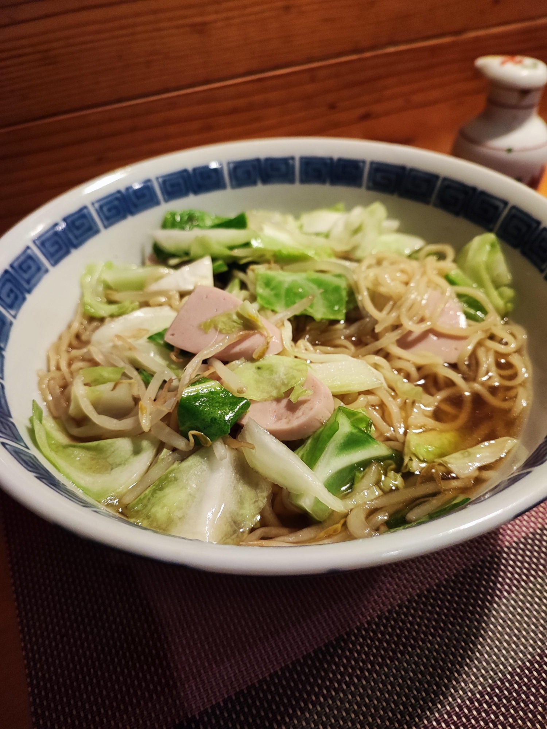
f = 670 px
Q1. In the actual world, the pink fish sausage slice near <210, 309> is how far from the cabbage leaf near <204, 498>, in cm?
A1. Approximately 6.8 centimeters.

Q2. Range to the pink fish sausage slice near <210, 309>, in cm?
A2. Approximately 23.2 centimeters.

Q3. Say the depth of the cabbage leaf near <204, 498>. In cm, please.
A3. Approximately 19.6 centimeters.

